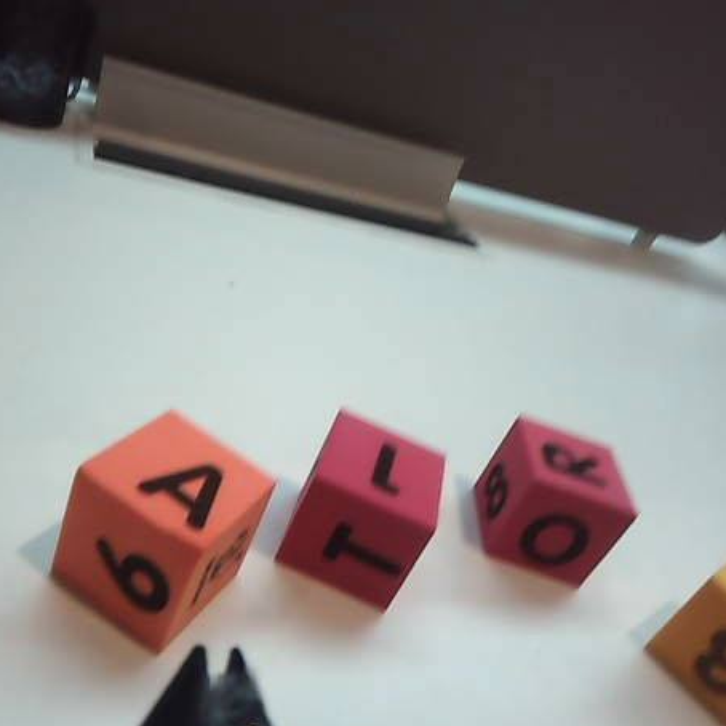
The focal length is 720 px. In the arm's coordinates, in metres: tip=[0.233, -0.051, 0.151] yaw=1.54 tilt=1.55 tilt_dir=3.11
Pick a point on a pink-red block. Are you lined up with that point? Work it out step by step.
Pink-red block: at (550, 491)
Going straight down, the gripper lands: below the image
Offset right in the image ≈ 0.152 m
Offset up in the image ≈ 0.194 m
Image right, in the arm's axes = (cos(yaw), sin(yaw)) = (cos(1.54), sin(1.54)) = (0.031, 1.000)
Image up, in the arm's axes = (-sin(yaw), cos(yaw)) = (-1.000, 0.031)
Move = offset right × image right + offset up × image up = 0.152 × (0.031, 1.000) + 0.194 × (-1.000, 0.031) = (-0.189, 0.158) m
Goal = tip + move = (0.233, -0.051) + (-0.189, 0.158) = (0.044, 0.107) m
Distance to move = √((-0.189)² + 0.158²) = 0.246 m
Lined up (within 0.02 m)? 0.246 ≥ 0.02, so no
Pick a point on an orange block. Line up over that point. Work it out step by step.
Orange block: at (722, 643)
Going straight down, the gripper lands: below the image
Offset right in the image ≈ 0.228 m
Offset up in the image ≈ 0.149 m
Image right, in the arm's axes = (cos(yaw), sin(yaw)) = (cos(1.54), sin(1.54)) = (0.031, 1.000)
Image up, in the arm's axes = (-sin(yaw), cos(yaw)) = (-1.000, 0.031)
Move = offset right × image right + offset up × image up = 0.228 × (0.031, 1.000) + 0.149 × (-1.000, 0.031) = (-0.142, 0.233) m
Goal = tip + move = (0.233, -0.051) + (-0.142, 0.233) = (0.091, 0.182) m
Distance to move = √((-0.142)² + 0.233²) = 0.273 m
Lined up before the move (within 0.02 m)? 0.273 ≥ 0.02, so no
